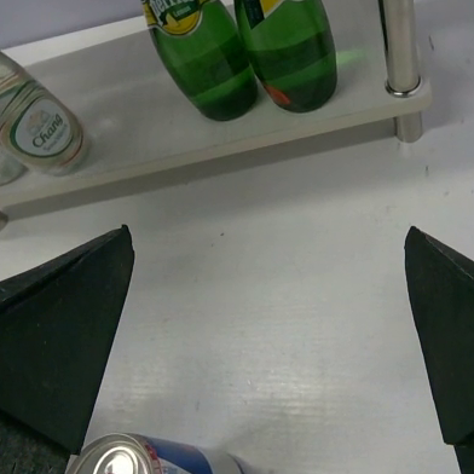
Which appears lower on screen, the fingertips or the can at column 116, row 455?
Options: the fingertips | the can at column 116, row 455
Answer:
the can at column 116, row 455
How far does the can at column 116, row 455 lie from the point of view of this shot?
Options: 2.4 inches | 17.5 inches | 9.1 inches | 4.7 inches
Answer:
9.1 inches
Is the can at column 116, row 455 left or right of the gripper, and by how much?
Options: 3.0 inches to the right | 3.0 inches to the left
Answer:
3.0 inches to the left
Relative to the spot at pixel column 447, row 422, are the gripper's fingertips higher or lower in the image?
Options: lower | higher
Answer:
higher
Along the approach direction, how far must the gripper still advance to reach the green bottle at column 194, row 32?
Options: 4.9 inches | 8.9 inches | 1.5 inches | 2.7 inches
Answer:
8.9 inches
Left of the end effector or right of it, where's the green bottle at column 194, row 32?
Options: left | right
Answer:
left
